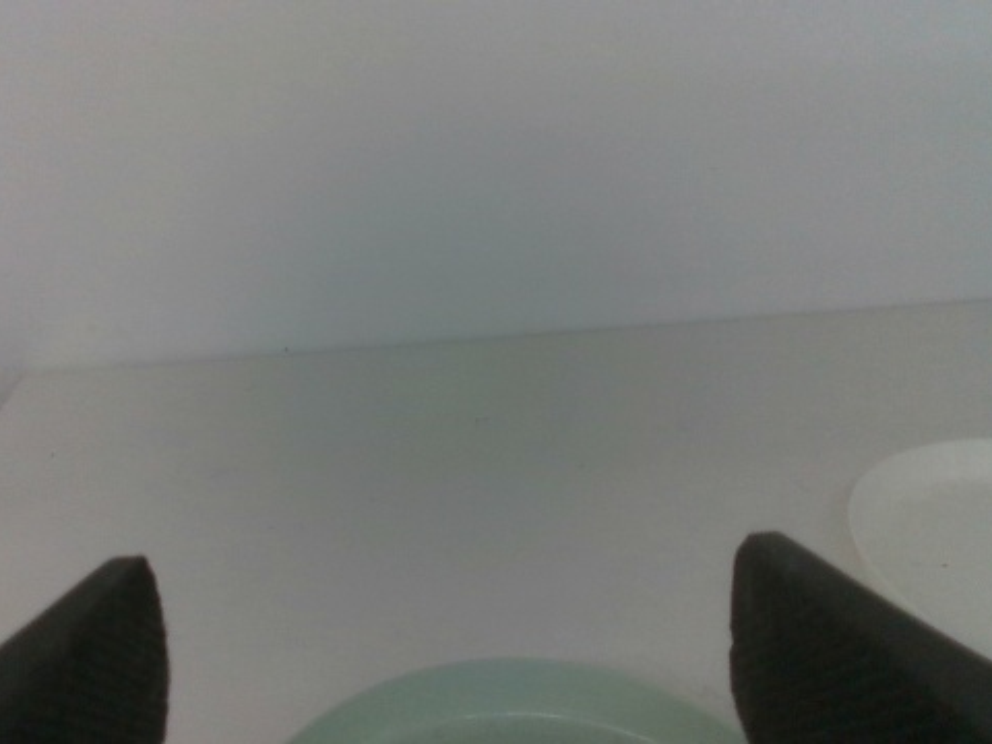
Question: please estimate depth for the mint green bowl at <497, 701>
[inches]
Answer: 13.7

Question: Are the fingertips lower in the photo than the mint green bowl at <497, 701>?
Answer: no

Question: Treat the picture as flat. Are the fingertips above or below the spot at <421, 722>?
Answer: above

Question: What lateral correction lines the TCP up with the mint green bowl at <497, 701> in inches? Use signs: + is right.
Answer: 0.9

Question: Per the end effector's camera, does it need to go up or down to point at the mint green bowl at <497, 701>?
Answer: down

